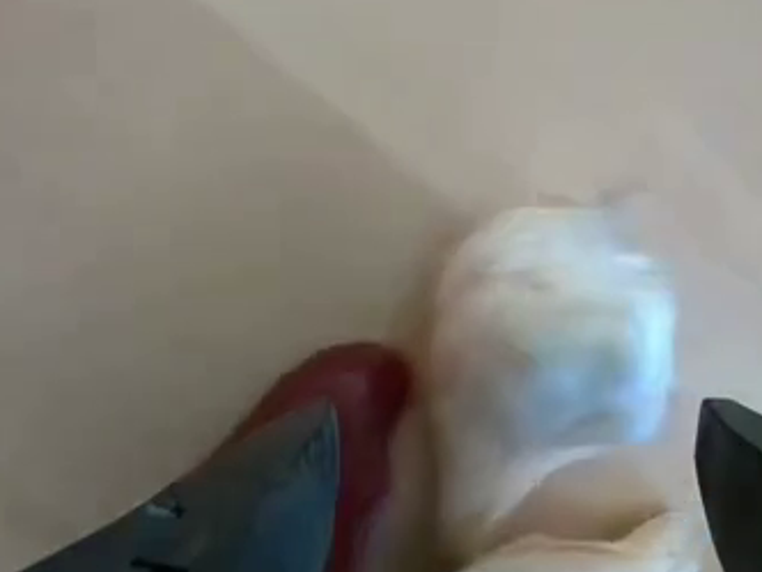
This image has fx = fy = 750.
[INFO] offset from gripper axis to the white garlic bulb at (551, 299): 0.3cm right, then 1.6cm up
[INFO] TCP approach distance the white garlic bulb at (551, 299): 1.3cm
